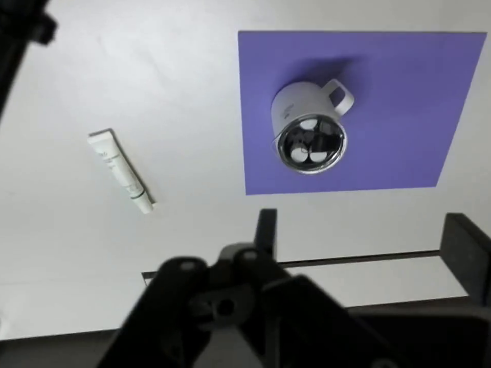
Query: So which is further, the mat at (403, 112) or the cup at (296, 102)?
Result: The mat is further away.
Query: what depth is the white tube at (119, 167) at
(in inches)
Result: Depth: 21.0 inches.
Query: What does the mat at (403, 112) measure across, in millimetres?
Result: Approximately 327 millimetres.
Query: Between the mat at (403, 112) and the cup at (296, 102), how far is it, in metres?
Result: My estimate is 0.189 metres.
